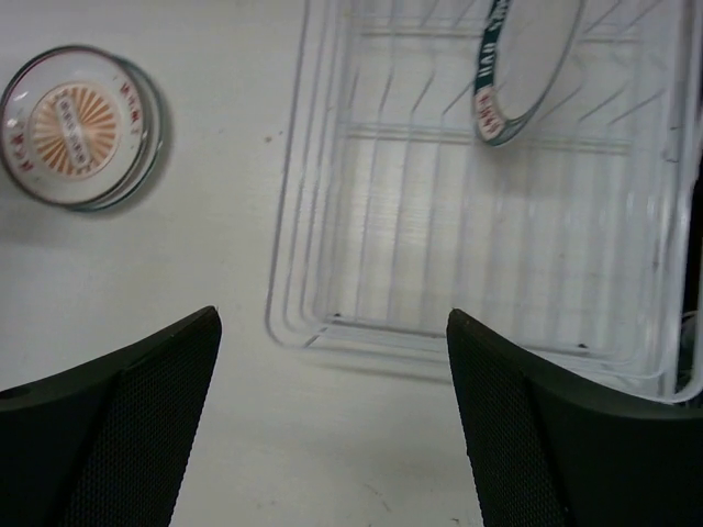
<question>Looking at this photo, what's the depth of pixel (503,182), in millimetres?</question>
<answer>418 millimetres.</answer>
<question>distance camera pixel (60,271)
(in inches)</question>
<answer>19.3 inches.</answer>
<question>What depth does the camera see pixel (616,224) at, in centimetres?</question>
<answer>40.0 centimetres.</answer>
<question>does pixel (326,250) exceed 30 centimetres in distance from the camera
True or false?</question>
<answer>True.</answer>
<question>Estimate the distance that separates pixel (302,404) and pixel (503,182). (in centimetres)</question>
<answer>29.8 centimetres.</answer>
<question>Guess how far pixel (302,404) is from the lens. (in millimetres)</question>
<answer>438 millimetres.</answer>
